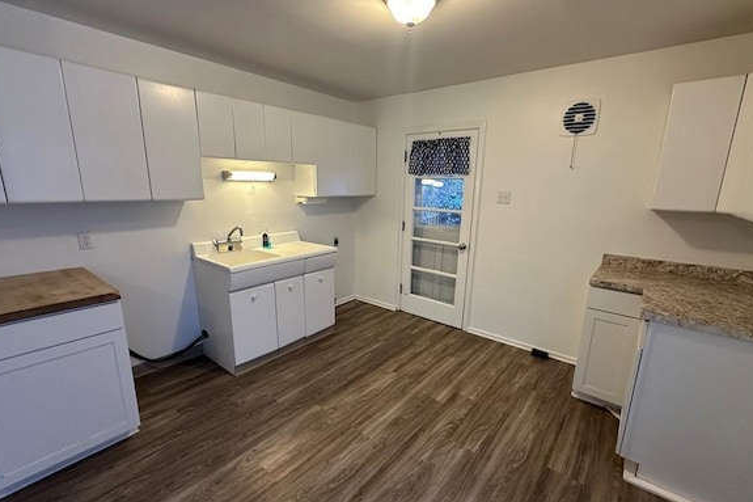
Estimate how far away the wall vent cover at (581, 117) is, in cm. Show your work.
Endpoints: (561, 117), (600, 117)
Physical span ≈ 30.2 cm
Span in pixels = 600 − 561 = 39 px
Focal length ≈ 340 px
Distance from the camera = focal length × physical span ÷ span in pixels = 340 × 30.2 ÷ 39 = 263.3 cm
